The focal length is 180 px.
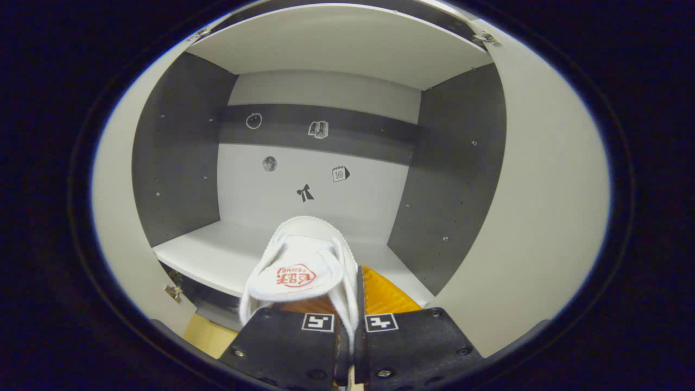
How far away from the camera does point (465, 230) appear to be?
0.185 meters

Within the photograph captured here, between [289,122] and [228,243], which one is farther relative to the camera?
[289,122]

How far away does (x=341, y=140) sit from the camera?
1.178 feet

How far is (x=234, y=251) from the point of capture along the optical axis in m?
0.267

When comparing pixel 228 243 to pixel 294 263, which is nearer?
pixel 294 263

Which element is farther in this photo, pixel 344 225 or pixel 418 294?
pixel 344 225

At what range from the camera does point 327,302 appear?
3.42 inches

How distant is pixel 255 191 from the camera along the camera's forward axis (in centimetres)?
37.7

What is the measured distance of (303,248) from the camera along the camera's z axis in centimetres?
14.6

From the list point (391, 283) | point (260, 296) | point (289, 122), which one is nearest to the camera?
point (260, 296)

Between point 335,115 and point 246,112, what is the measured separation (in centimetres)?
21.7

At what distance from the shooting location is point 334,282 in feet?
0.342

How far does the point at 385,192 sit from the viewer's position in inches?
15.97

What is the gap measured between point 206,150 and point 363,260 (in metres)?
0.451

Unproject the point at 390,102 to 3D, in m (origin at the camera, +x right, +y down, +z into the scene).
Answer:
(0.099, -0.255, 0.334)

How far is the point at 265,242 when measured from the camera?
34.3 cm

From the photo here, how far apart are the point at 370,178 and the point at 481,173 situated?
10.10 inches

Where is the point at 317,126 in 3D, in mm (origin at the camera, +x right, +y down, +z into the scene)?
(-66, -181, 344)

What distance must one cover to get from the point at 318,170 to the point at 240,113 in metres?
0.264

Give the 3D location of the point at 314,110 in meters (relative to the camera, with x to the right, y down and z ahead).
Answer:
(-0.074, -0.222, 0.330)

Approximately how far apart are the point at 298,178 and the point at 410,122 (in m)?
0.302

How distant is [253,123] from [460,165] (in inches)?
16.70

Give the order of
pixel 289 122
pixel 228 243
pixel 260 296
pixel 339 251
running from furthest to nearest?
1. pixel 289 122
2. pixel 228 243
3. pixel 339 251
4. pixel 260 296
